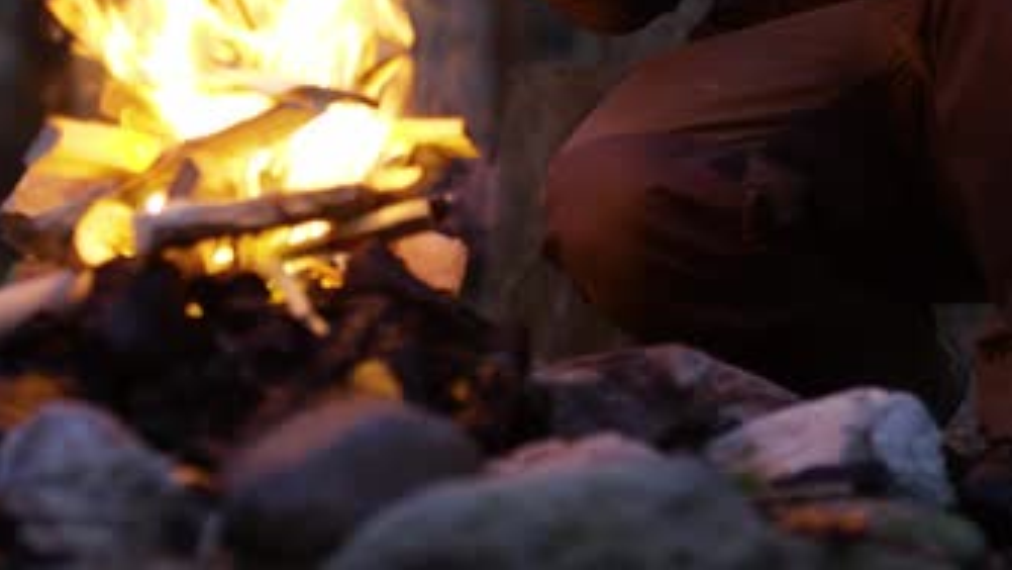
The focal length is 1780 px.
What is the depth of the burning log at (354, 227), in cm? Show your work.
Edge pixels: (284, 253), (442, 212)
Physical span ≈ 28.6 cm
Span in pixels = √((442 - 284)² + (253 - 212)²) = 163 px
Distance from the camera = focal length · physical span / span in pixels = 1780 · 28.6 / 163 = 312.3 cm
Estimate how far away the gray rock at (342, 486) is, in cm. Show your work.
Edge pixels: (236, 562), (460, 429)
Physical span ≈ 34.8 cm
Span in pixels = √((460 - 236)² + (562 - 429)²) = 261 px
Distance from the camera = focal length · physical span / span in pixels = 1780 · 34.8 / 261 = 237.3 cm
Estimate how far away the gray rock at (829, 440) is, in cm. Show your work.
Edge pixels: (704, 452), (951, 478)
Physical span ≈ 38.1 cm
Span in pixels = √((951 - 704)² + (478 - 452)²) = 248 px
Distance from the camera = focal length · physical span / span in pixels = 1780 · 38.1 / 248 = 273.5 cm
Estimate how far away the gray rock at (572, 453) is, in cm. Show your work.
Edge pixels: (484, 472), (659, 451)
Physical span ≈ 25.4 cm
Span in pixels = √((659 - 484)² + (472 - 451)²) = 176 px
Distance from the camera = focal length · physical span / span in pixels = 1780 · 25.4 / 176 = 256.9 cm
